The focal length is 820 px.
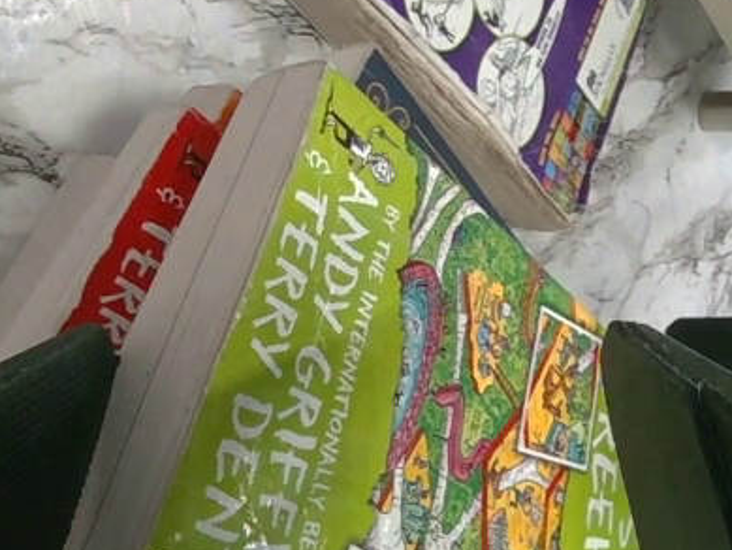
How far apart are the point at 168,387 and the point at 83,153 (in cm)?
11.3

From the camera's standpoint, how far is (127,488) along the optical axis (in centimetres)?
13.4

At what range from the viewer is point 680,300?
1.621ft

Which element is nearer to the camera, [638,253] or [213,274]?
[213,274]

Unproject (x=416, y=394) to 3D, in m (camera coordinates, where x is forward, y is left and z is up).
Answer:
(0.174, -0.011, -0.025)

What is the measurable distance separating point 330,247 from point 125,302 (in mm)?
48

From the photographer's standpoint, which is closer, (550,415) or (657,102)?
(550,415)

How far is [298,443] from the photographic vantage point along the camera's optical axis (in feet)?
0.488

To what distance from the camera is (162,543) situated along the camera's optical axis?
127mm

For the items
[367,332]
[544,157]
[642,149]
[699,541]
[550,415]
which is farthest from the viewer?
[642,149]

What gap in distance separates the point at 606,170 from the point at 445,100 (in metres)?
0.159

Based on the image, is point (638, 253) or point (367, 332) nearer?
point (367, 332)

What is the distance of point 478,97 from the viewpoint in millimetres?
295

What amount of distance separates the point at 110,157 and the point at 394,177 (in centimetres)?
8.9

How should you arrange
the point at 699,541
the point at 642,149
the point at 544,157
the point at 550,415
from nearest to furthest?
1. the point at 699,541
2. the point at 550,415
3. the point at 544,157
4. the point at 642,149

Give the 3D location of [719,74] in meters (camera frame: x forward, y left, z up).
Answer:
(0.480, -0.215, 0.121)

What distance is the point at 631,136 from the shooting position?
425 mm

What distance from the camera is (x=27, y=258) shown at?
220 millimetres

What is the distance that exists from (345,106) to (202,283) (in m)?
0.047

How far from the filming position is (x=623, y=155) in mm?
422

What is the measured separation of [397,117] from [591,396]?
10.3 centimetres

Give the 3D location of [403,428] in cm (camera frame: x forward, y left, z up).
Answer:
(17.0, -0.8, -3.2)

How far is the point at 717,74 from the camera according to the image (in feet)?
1.575
